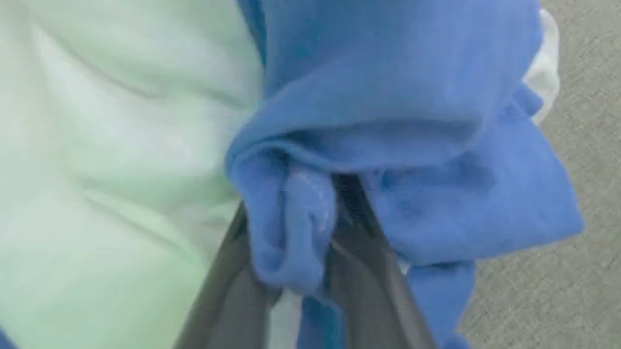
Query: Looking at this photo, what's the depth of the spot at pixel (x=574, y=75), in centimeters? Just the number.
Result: 21.3
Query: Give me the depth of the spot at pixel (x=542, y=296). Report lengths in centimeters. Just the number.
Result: 16.6
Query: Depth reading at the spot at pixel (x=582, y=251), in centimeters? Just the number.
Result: 17.8
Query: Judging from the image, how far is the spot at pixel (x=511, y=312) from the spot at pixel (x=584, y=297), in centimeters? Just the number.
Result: 3.3
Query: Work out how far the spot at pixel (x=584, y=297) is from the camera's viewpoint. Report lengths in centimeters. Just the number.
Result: 17.1
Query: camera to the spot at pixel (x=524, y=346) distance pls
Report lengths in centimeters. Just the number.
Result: 15.8
